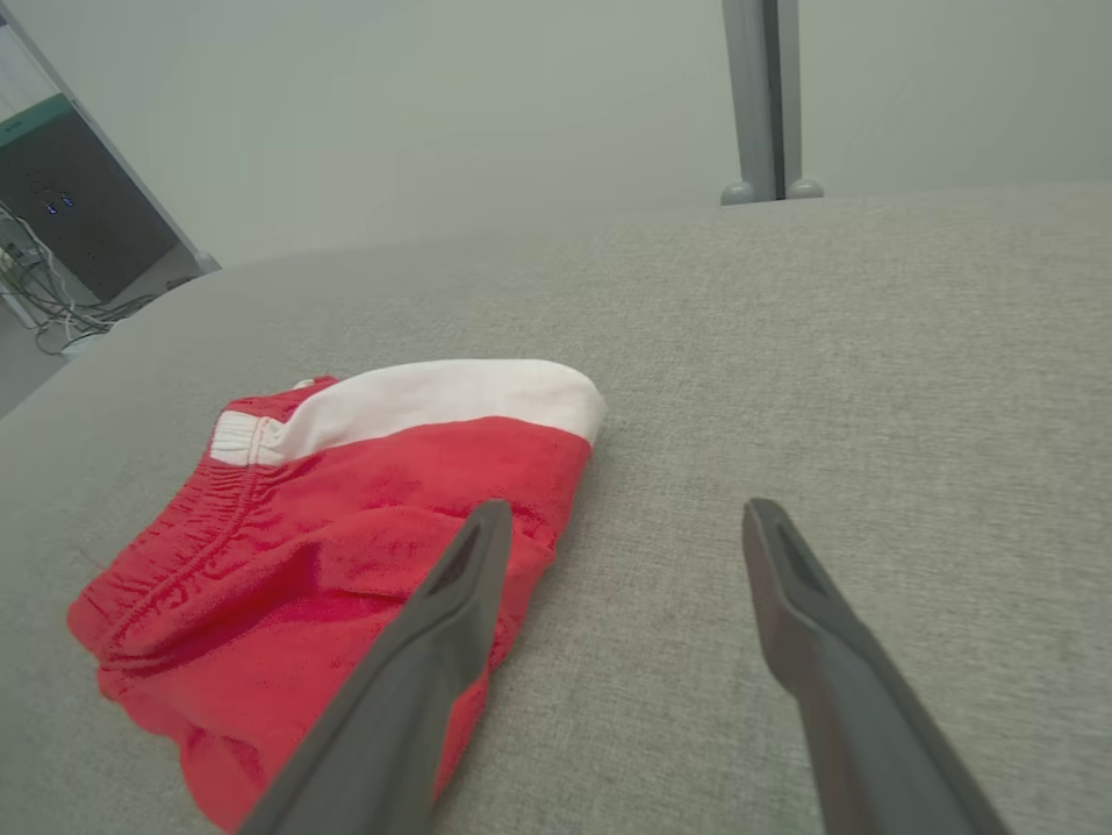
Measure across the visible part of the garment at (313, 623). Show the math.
Actual span ≈ 15.9 cm
Edge pixels: (188, 784), (519, 361)
Span in the image = √((519 - 188)² + (784 - 361)²) = 537 px
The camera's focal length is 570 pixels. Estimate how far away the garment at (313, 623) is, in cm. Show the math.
Distance from the camera = focal length · actual span / span in the image = 570 · 15.9 / 537 = 16.9 cm
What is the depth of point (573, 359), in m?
0.27
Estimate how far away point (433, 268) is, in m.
0.40
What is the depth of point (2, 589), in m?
0.28
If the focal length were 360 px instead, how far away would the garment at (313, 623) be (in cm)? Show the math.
Distance from the camera = focal length · actual span / span in the image = 360 · 15.9 / 537 = 10.7 cm
